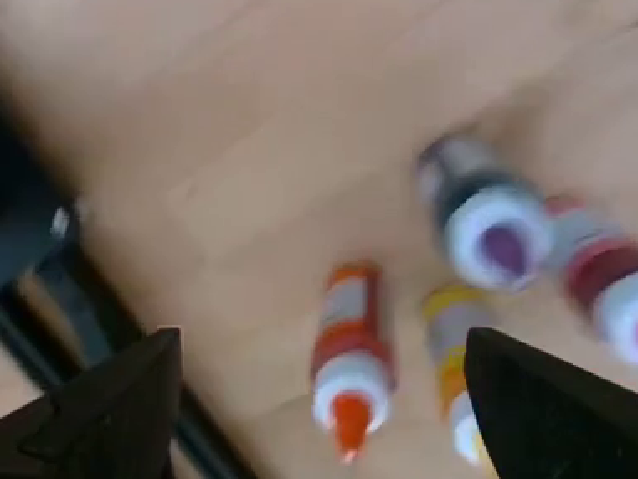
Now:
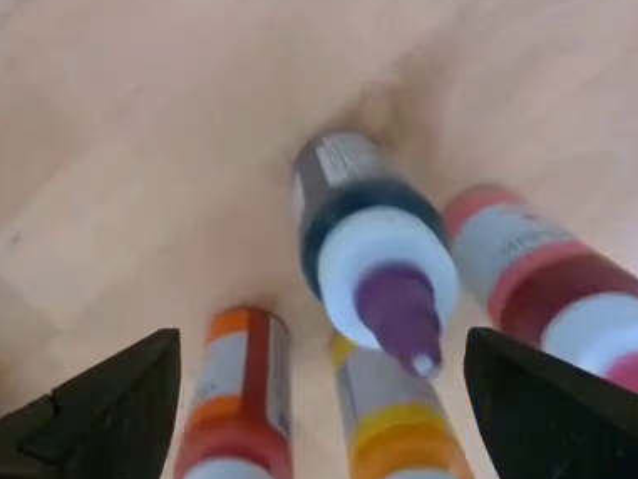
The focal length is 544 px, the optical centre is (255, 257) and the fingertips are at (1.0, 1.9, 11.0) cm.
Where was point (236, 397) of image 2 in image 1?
[359, 320]
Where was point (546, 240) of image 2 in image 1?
[611, 235]
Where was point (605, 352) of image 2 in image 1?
out of view
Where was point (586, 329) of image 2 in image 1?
[629, 294]
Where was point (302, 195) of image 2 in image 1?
[438, 178]
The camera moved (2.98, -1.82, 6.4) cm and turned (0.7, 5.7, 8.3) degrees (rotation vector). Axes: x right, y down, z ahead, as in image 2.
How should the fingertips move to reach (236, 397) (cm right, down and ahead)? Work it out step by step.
Match in image 1: (359, 320)
Lens distortion: small
With the camera's turn undone = (359, 320) rotated by (-0.7, -5.7, -8.3) degrees = (312, 314)
Disparity in y = 314 − 397 = -83 px
Pixels from centre = 314 − 257 = 57 px
Depth = (focal length × move down − pixels from centre × move ahead) ÷ disparity = (544 × (-1.82) − 57 × 6.4) ÷ (-83) = (-990.08 − 364.8) ÷ (-83) = -1354.88 ÷ (-83) = 16.3 cm
Right of the camera = (x − centre x) × depth ÷ focal length = (236 − 255) × 16.3 ÷ 544 = -0.6 cm
Down from the camera = (y − centre y) × depth ÷ focal length = (397 − 257) × 16.3 ÷ 544 = 4.2 cm
From the fingertips = (right, down, depth) − fingertips = (-0.6, 4.2, 16.3) − (1.0, 1.9, 11.0) = (-1.6, 2.3, 5.3) cm
Would the fingertips close on that exact spot? no
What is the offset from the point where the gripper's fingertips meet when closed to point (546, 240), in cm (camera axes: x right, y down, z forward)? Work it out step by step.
Match in image 1: (611, 235)
Lens distortion: small
With the camera's turn undone = (611, 235) rotated by (-0.7, -5.7, -8.3) degrees = (532, 198)
Disparity in y = 198 − 240 = -42 px
Pixels from centre = 198 − 257 = -59 px
Depth = (focal length × move down − pixels from centre × move ahead) ÷ disparity = (544 × (-1.82) − (-59) × 6.4) ÷ (-42) = (-990.08 − (-377.6)) ÷ (-42) = -612.48 ÷ (-42) = 14.6 cm
Right of the camera = (x − centre x) × depth ÷ focal length = (546 − 255) × 14.6 ÷ 544 = 7.8 cm
Down from the camera = (y − centre y) × depth ÷ focal length = (240 − 257) × 14.6 ÷ 544 = -0.5 cm
From the fingertips = (right, down, depth) − fingertips = (7.8, -0.5, 14.6) − (1.0, 1.9, 11.0) = (6.8, -2.4, 3.6) cm
Would the fingertips close on that exact spot? no
